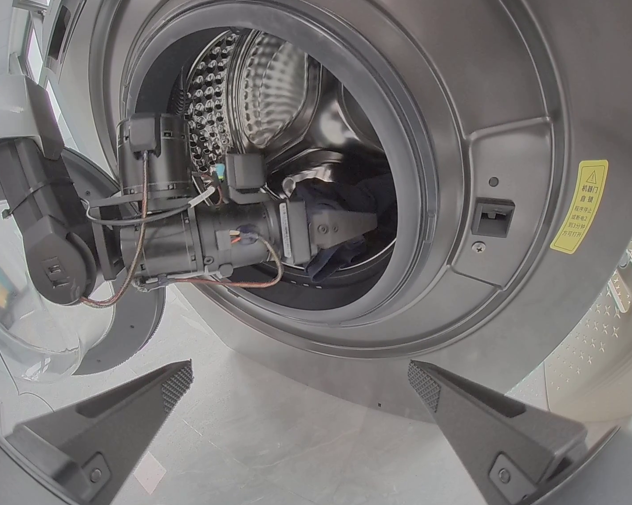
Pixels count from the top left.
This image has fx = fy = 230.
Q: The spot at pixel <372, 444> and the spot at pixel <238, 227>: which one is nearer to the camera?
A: the spot at pixel <238, 227>
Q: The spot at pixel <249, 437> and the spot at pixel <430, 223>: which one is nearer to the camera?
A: the spot at pixel <430, 223>
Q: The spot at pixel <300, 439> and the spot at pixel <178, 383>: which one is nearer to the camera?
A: the spot at pixel <178, 383>
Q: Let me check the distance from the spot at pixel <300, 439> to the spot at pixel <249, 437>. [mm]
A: 118 mm
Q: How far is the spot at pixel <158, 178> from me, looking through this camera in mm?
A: 139 mm
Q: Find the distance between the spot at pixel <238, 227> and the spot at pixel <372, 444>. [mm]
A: 480 mm
